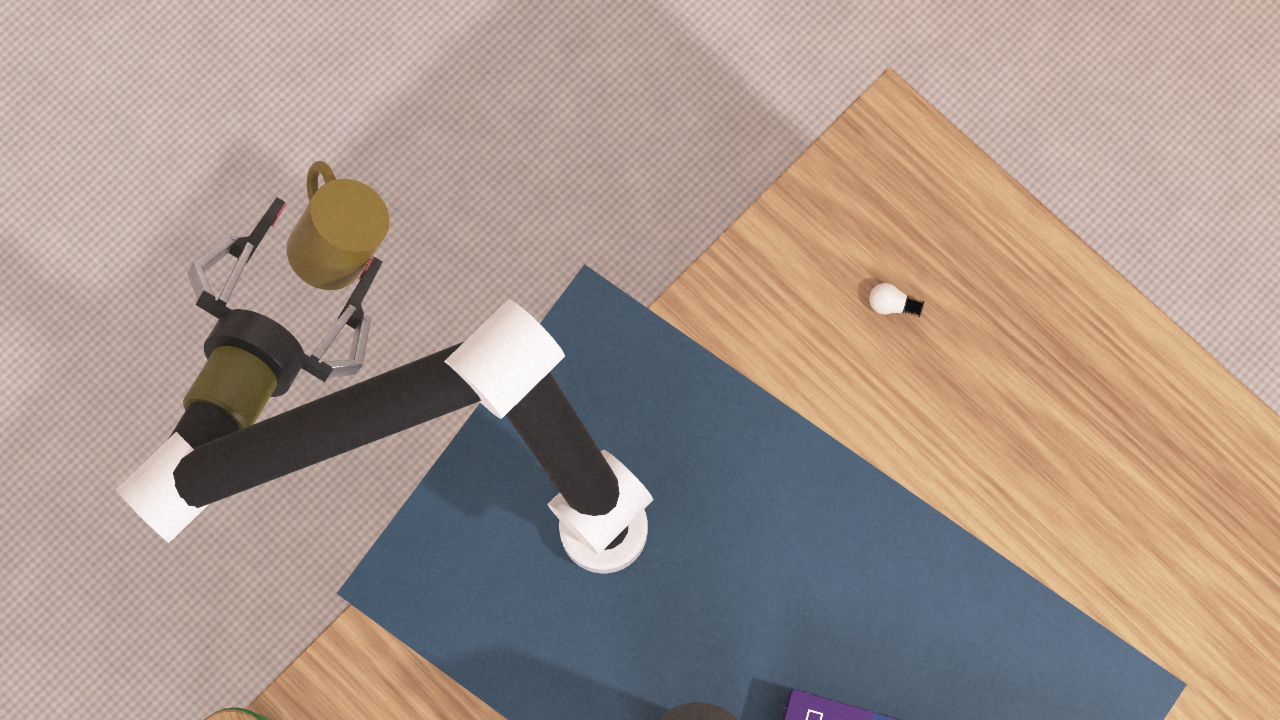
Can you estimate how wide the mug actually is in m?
0.07
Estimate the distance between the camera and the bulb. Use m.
2.06
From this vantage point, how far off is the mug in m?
1.89
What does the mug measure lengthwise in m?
0.10
